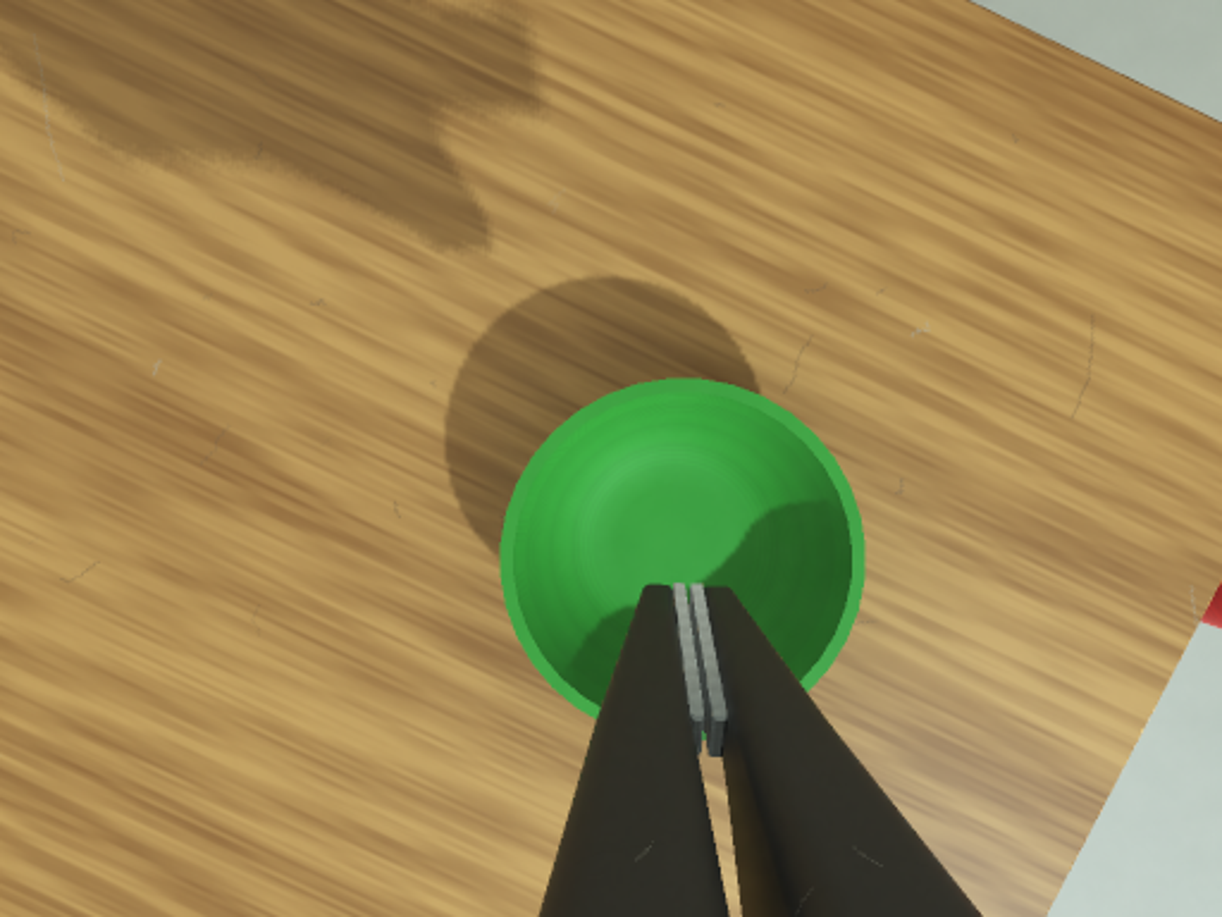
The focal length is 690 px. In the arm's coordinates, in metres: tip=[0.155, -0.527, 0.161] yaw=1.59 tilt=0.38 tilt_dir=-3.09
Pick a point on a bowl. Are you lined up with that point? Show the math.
Bowl: at (679, 519)
Spot straight below the gripper: (660, 533)
Offset right in the image ≈ 0.004 m
Offset up in the image ≈ 0.004 m
Image right, in the arm's axes = (cos(yaw), sin(yaw)) = (cos(1.59), sin(1.59)) = (-0.019, 1.000)
Image up, in the arm's axes = (-sin(yaw), cos(yaw)) = (-1.000, -0.019)
Move = offset right × image right + offset up × image up = 0.004 × (-0.019, 1.000) + 0.004 × (-1.000, -0.019) = (-0.004, 0.004) m
Target = tip + move = (0.155, -0.527) + (-0.004, 0.004) = (0.151, -0.523) m
Distance to move = √((-0.004)² + 0.004²) = 0.006 m
Lined up (within 0.02 m)? 0.006 < 0.02, so yes
